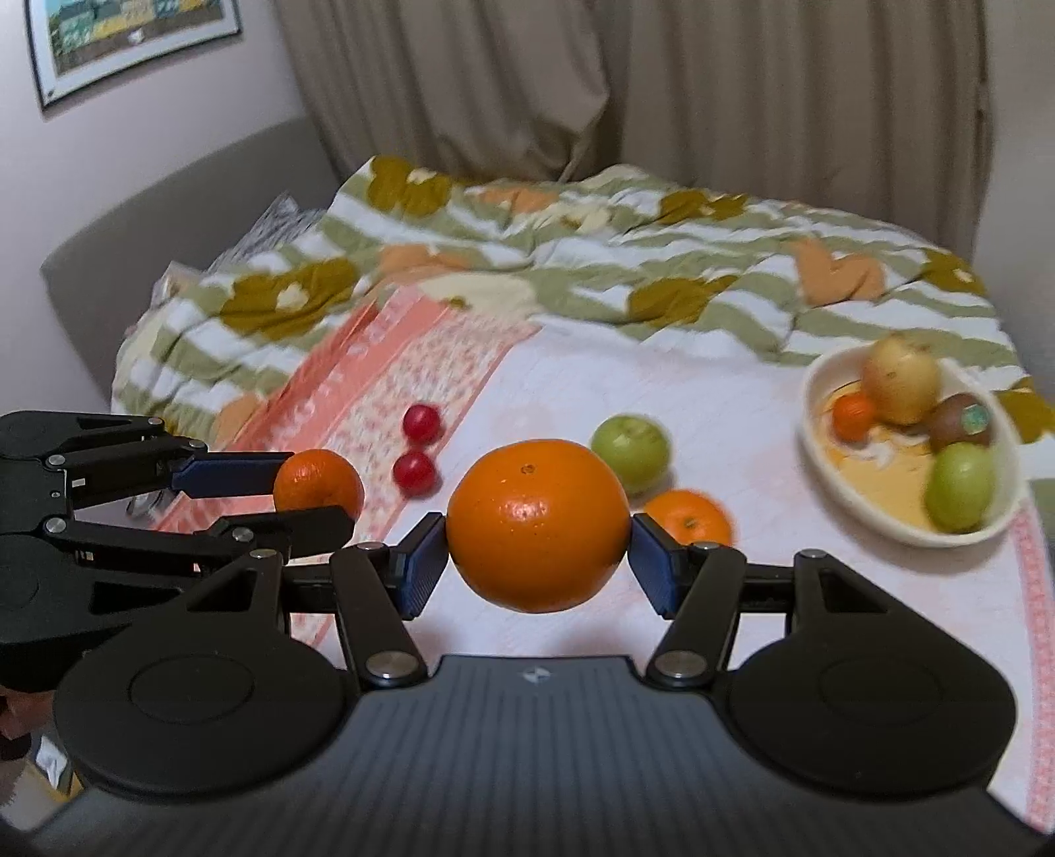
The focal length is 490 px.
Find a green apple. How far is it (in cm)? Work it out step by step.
Location: (632, 444)
Edge pixels: (610, 418), (660, 480)
Size in pixels = √((660 - 610)² + (480 - 418)²) = 80 px
Actual size ≈ 4.9 cm
Distance from the camera = focal length × actual size / size in pixels = 490 × 4.9 / 80 = 30.0 cm
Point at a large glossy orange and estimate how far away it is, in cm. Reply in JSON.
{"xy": [540, 513], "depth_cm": 12.0}
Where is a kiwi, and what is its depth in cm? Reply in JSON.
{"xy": [947, 418], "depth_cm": 26.0}
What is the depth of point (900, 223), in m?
1.084
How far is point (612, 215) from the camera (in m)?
1.070
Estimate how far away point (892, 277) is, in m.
0.753
